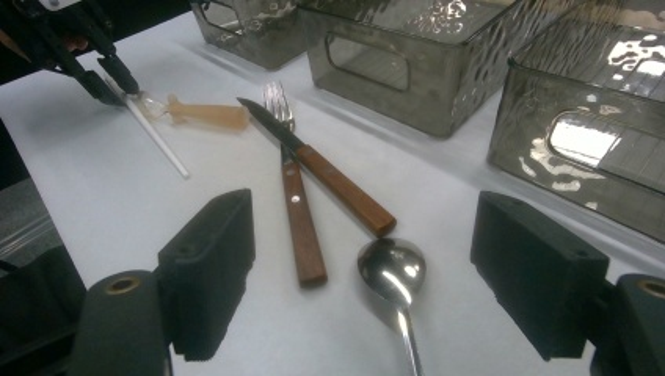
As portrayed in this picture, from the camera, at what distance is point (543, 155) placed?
20.3 cm

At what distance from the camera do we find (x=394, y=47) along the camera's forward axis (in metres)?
0.235

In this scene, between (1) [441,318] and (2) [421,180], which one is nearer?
(1) [441,318]

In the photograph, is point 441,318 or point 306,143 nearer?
point 441,318

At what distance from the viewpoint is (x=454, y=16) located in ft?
1.325

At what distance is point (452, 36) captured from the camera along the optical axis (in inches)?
14.63

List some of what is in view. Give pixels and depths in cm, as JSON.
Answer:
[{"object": "steel spoon", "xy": [392, 271], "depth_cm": 18.3}]

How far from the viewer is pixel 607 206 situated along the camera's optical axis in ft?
0.632

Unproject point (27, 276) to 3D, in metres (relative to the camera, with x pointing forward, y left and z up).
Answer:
(0.302, 0.272, -0.079)

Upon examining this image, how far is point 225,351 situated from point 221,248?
126 millimetres

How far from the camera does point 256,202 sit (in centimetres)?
24.3

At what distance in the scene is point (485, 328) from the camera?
0.551 ft

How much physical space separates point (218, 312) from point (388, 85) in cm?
23.2

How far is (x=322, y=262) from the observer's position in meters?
0.192

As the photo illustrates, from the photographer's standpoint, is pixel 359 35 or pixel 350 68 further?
pixel 350 68

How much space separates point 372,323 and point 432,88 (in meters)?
0.159

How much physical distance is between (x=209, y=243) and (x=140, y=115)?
0.325 m

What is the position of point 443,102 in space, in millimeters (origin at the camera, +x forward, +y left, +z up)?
(239, -78, 60)
